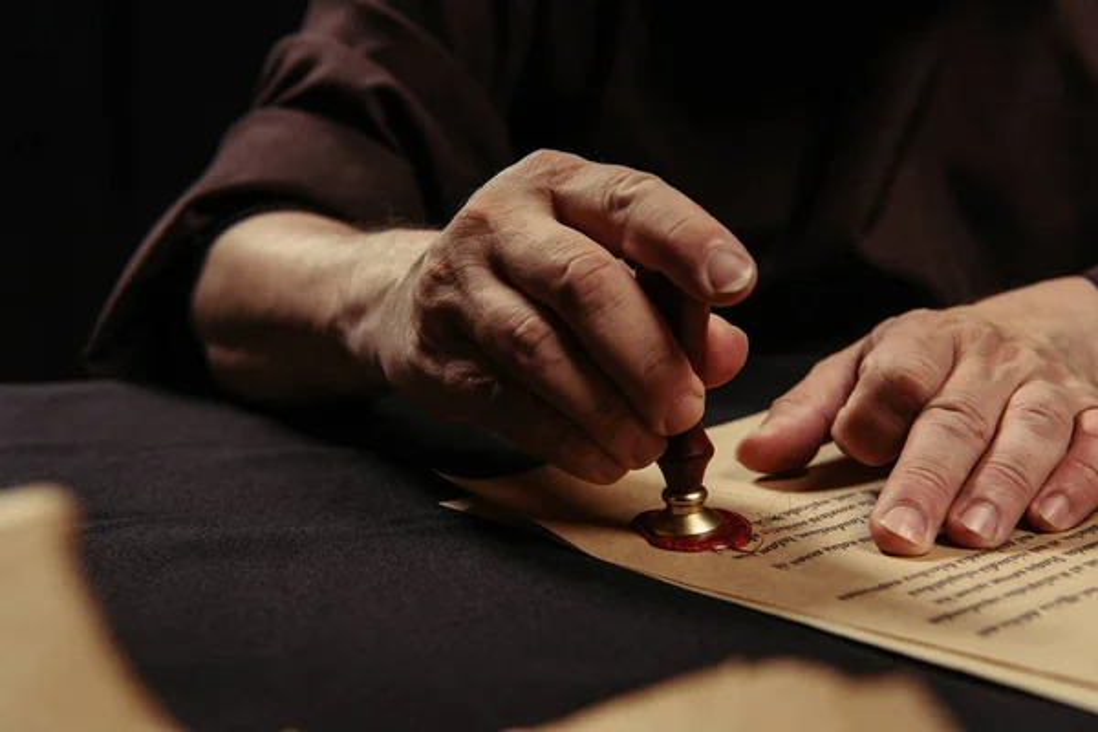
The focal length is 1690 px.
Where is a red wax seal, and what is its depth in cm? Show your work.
Pixel: (703, 542)
Endpoints: (634, 529), (751, 535)
Span in the image = √((751 − 634)² + (535 − 529)²) = 117 px
Physical span ≈ 3.6 cm
Distance from the camera = focal length × physical span ÷ span in the image = 1690 × 3.6 ÷ 117 = 52.0 cm
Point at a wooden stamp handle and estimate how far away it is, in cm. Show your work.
Pixel: (694, 346)
Endpoints: (665, 275), (690, 491)
Span in the image = √((690 − 665)² + (491 − 275)²) = 217 px
Physical span ≈ 6.4 cm
Distance from the camera = focal length × physical span ÷ span in the image = 1690 × 6.4 ÷ 217 = 49.8 cm
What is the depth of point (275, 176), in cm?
72.2
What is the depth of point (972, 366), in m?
0.561
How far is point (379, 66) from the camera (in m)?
0.759
